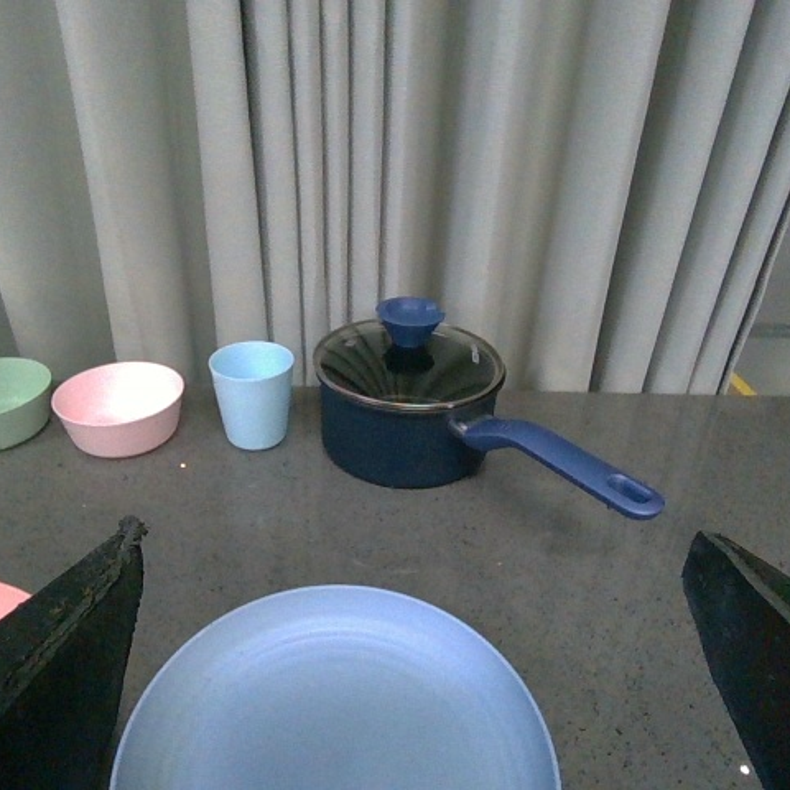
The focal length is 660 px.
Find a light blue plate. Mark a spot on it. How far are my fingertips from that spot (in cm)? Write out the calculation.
Where the fingertips would meet: pixel (406, 550), depth ~ 10.0 cm
Light blue plate: pixel (336, 701), depth ~ 38.6 cm
Forward = object depth - fingertip depth = 38.6 - 10.0 = 28.6 cm
Right of the fingertips ~ -1.9 cm
Down from the fingertips ~ 15.5 cm
Distance = sqrt(forward**2 + right**2 + down**2) = sqrt(28.6**2 + (-1.9)**2 + 15.5**2) = 32.6 cm
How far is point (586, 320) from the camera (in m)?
0.70
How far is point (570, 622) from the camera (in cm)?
45.1
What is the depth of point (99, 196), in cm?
60.9
